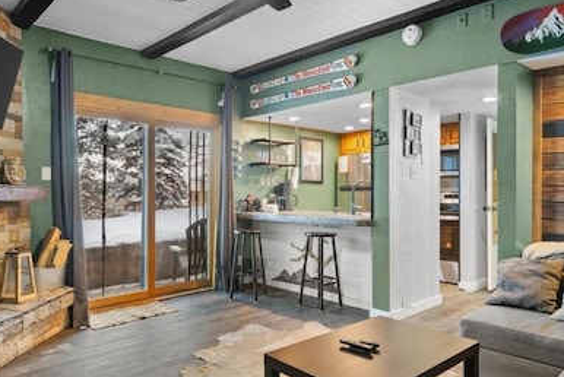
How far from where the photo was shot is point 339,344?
218cm

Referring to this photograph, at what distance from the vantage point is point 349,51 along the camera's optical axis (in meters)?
4.44

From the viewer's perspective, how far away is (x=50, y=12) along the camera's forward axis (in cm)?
366

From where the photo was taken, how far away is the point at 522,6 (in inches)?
128

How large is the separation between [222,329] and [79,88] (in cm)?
277

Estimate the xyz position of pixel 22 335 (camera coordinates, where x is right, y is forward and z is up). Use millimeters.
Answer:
(-1999, 3184, -1129)

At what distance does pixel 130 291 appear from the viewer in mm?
4698

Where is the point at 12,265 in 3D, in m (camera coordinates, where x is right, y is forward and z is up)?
(-2.23, 3.41, -0.63)

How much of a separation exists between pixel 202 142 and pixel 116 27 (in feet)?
5.88

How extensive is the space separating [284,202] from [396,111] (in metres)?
2.51

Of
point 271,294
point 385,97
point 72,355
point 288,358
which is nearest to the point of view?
point 288,358

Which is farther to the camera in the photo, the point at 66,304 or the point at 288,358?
the point at 66,304

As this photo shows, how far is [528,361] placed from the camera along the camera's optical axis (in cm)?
252

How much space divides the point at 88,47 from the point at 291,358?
3799 millimetres

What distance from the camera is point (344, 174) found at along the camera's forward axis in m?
7.45

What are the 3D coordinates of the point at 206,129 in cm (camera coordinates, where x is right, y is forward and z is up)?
(-97, 537, 75)

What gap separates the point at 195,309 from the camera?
4.47 meters

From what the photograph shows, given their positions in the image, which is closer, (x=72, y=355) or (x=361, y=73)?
(x=72, y=355)

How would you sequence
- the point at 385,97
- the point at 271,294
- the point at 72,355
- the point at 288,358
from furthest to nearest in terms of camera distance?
the point at 271,294 > the point at 385,97 > the point at 72,355 > the point at 288,358

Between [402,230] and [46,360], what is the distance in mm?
3316

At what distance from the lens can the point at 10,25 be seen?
12.0 feet

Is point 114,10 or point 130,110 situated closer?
point 114,10

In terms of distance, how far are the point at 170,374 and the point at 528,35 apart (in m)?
3.48
